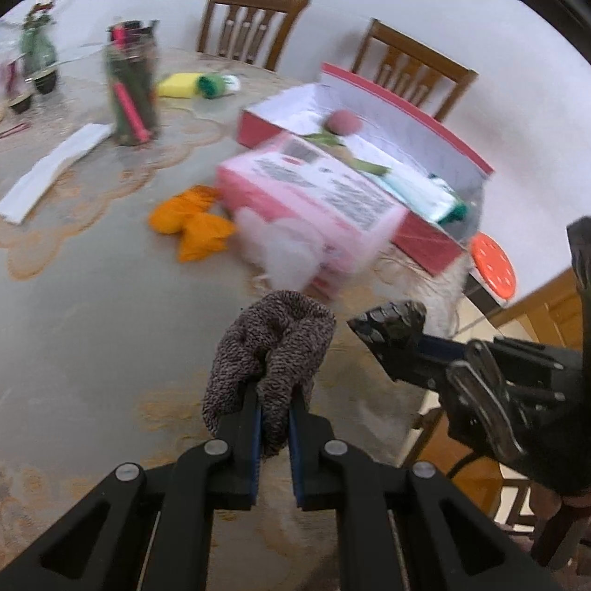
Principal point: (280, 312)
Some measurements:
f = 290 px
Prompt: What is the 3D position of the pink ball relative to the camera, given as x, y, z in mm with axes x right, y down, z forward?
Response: [99, -264, 313]

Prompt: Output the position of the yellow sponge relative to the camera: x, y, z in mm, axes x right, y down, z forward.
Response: [-136, -352, 309]

